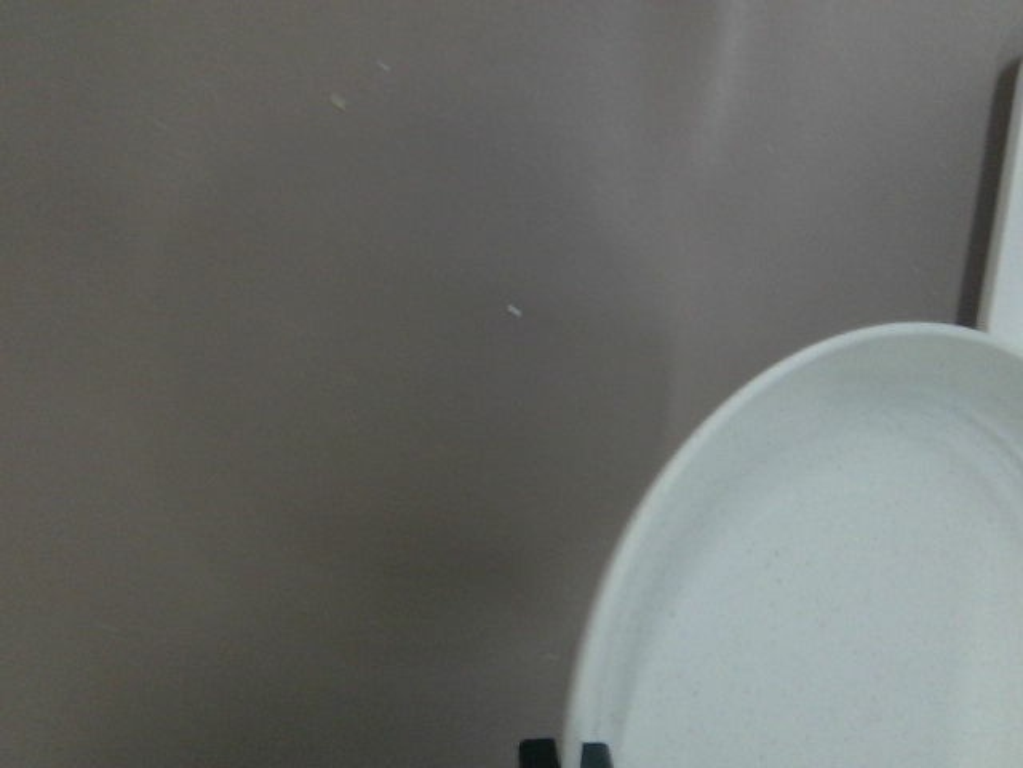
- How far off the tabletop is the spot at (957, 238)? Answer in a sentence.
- It's 0.0 centimetres up.
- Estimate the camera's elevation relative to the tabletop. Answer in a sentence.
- It's 30.4 centimetres up.
